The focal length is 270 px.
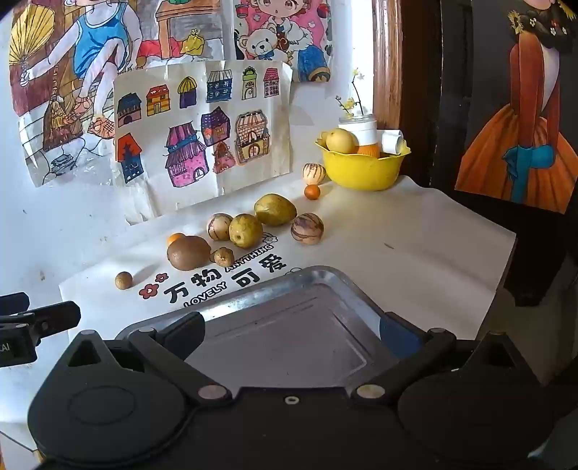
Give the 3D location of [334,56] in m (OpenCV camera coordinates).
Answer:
(0.104, -0.465, 0.528)

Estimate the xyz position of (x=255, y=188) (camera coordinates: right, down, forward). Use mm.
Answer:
(-76, -129, 567)

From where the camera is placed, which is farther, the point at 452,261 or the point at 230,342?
the point at 452,261

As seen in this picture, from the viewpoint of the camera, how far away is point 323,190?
583mm

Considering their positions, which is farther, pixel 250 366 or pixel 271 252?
pixel 271 252

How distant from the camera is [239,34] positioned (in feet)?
1.232

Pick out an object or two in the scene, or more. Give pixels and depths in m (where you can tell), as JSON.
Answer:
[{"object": "orange", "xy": [176, 237]}, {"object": "small brown longan", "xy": [124, 280], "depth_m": 0.344}, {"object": "yellow bowl", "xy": [361, 172], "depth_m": 0.516}, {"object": "brown kiwi", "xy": [189, 253], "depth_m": 0.363}]

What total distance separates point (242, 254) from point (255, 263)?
3.2cm

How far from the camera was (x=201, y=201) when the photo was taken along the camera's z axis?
1.585 feet

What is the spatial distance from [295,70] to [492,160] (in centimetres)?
69.7

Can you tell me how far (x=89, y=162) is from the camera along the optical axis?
0.325 metres

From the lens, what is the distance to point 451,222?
1.537 feet

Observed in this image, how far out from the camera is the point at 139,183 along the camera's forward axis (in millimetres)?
402

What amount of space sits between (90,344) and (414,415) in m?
0.097

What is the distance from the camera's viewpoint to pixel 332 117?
24.19 inches

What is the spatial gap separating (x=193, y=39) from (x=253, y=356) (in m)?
0.486

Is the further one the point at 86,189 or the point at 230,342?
the point at 86,189

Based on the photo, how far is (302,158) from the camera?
619mm
